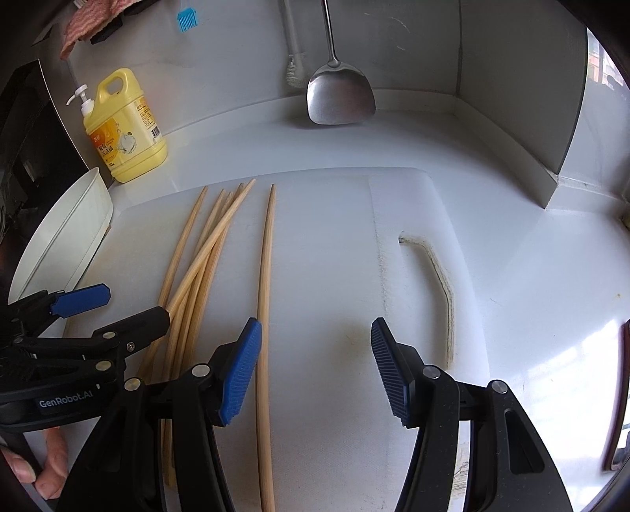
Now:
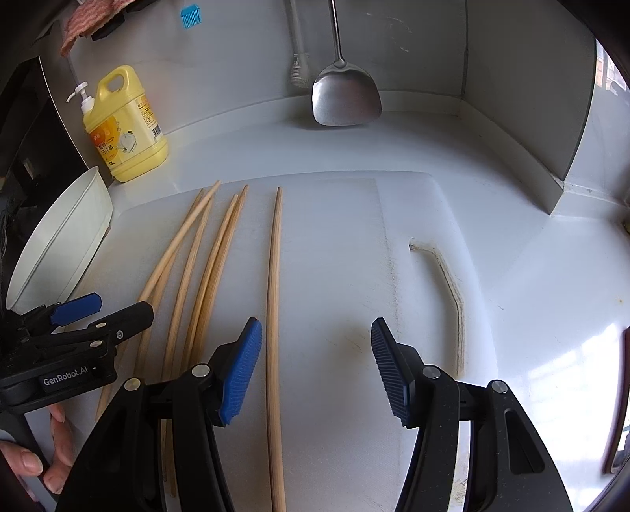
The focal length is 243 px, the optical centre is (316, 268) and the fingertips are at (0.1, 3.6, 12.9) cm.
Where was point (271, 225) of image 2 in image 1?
[264, 221]
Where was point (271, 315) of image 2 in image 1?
[262, 309]
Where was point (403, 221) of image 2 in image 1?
[395, 216]
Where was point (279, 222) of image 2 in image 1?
[272, 218]
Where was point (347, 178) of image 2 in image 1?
[340, 175]
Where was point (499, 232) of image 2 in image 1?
[492, 227]
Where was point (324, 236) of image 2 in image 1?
[316, 231]
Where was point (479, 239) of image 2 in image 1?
[473, 234]
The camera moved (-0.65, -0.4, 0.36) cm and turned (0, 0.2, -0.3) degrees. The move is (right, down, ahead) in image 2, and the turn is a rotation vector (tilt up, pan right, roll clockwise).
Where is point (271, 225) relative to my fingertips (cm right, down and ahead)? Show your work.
Match in image 1: (264, 221)
Lens distortion: small
Corrected for the turn = (264, 221) rotated by (0, -0.2, 0.3) degrees = (263, 221)
Shift in x = 263 - 271 = -8 px, too small to triangulate
Depth by eye ~ 18.4 cm
Right of the camera = (x - centre x) * depth / focal length = (271 - 316) * 18.4 / 243 = -3.4 cm
Down from the camera = (y - centre y) * depth / focal length = (225 - 268) * 18.4 / 243 = -3.3 cm
Offset = (right, down, depth) - fingertips = (-3.4, -3.3, 18.4) - (0.1, 3.6, 12.9) = (-3.5, -6.9, 5.5) cm
Between the fingers? no
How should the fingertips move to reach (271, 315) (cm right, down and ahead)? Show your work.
Match in image 1: (262, 309)
Lens distortion: small
Corrected for the turn = (262, 309) rotated by (0, -0.2, 0.3) degrees = (261, 309)
Shift in x = 261 - 271 = -10 px
Pixels from centre = 261 - 316 = -55 px
Depth = (focal length * move right - pixels from centre * move ahead) / shift = (243 * (-0.65) - (-55) * 0.36) / (-10) = (-157.95 - (-19.8)) / (-10) = -138.15 / (-10) = 13.8 cm
Right of the camera = (x - centre x) * depth / focal length = (271 - 316) * 13.8 / 243 = -2.6 cm
Down from the camera = (y - centre y) * depth / focal length = (315 - 268) * 13.8 / 243 = 2.7 cm
Offset = (right, down, depth) - fingertips = (-2.6, 2.7, 13.8) - (0.1, 3.6, 12.9) = (-2.7, -0.9, 0.9) cm
Between the fingers? maybe
